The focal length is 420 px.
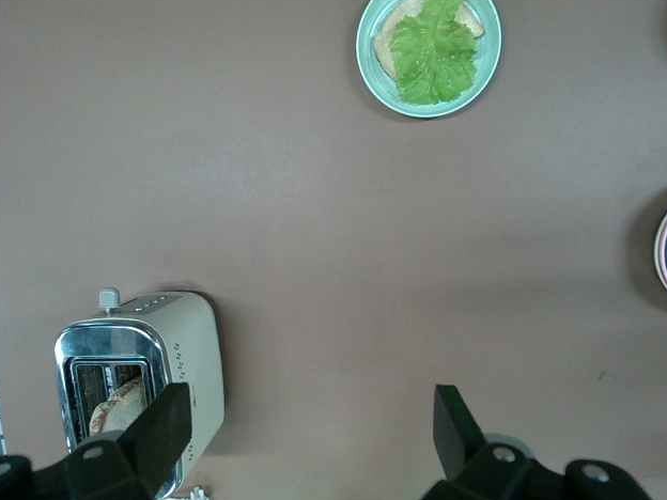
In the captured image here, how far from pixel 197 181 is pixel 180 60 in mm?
183

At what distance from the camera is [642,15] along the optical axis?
0.562 m

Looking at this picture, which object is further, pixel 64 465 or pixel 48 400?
pixel 48 400

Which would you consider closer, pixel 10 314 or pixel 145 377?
pixel 145 377

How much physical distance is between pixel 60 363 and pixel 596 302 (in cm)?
74.9

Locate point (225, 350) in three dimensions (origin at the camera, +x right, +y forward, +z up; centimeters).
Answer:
(-18.0, 68.7, -16.8)

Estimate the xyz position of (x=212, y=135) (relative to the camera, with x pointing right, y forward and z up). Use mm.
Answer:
(-187, 642, 177)

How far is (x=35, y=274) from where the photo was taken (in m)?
0.702

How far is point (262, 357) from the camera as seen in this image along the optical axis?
2.235ft

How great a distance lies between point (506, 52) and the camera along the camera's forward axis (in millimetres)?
585

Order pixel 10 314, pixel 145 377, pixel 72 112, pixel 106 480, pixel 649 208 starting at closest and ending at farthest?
pixel 106 480, pixel 145 377, pixel 649 208, pixel 72 112, pixel 10 314

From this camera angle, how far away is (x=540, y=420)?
64.7 centimetres

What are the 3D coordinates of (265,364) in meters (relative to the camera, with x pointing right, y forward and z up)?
(-0.112, 0.683, -0.190)

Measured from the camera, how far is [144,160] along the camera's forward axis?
0.658 meters

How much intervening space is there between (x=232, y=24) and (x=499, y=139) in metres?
0.431

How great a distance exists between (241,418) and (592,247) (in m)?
0.621

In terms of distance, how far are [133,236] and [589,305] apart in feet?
2.376

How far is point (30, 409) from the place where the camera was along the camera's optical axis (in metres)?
0.737

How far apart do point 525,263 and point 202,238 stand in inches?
19.77

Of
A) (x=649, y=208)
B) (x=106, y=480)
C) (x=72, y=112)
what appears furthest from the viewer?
(x=72, y=112)

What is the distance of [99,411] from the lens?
1.561ft

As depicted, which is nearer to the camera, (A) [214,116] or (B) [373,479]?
(A) [214,116]

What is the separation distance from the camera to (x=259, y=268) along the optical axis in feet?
2.172
